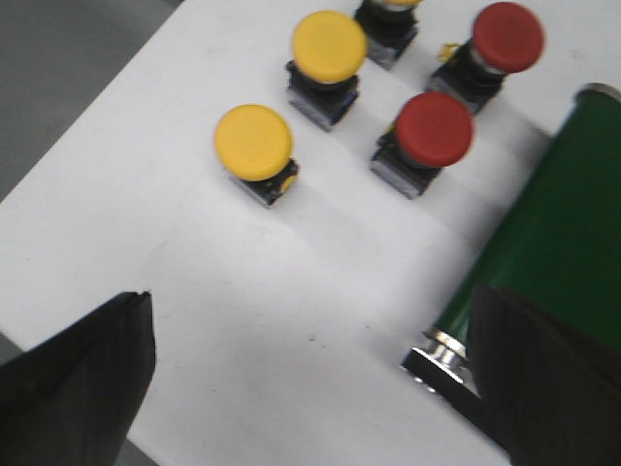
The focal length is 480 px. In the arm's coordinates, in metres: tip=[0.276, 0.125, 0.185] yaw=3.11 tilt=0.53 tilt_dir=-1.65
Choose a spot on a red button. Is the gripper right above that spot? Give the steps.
Red button: at (434, 130)
Going straight down, the gripper lands at: (291, 317)
Offset right in the picture ≈ 0.063 m
Offset up in the picture ≈ 0.094 m
Picture right, in the arm's axes = (cos(yaw), sin(yaw)) = (cos(3.11), sin(3.11)) = (-1.000, 0.032)
Picture up, in the arm's axes = (-sin(yaw), cos(yaw)) = (-0.032, -1.000)
Move = offset right · picture right + offset up · picture up = 0.063 · (-1.000, 0.032) + 0.094 · (-0.032, -1.000) = (-0.066, -0.092) m
New position = tip + move = (0.276, 0.125) + (-0.066, -0.092) = (0.210, 0.033) m
Distance to move = √((-0.066)² + (-0.092)²) = 0.113 m
Lined up (within 0.02 m)? 0.113 ≥ 0.02, so no
